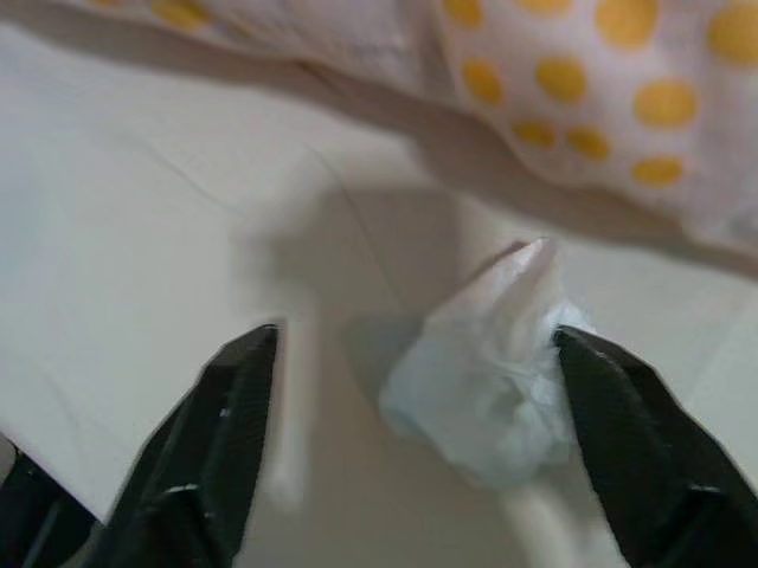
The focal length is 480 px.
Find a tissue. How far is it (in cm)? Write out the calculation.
Position in the image: (490, 366)
Edges: (445, 460), (563, 289)
Size in the image = √((563 − 445)² + (460 − 289)²) = 208 px
Real size ≈ 4.7 cm
Depth = focal length × real size / size in the image = 480 × 4.7 / 208 = 10.8 cm
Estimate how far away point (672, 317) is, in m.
0.112
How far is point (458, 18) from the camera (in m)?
0.091
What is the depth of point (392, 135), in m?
0.131
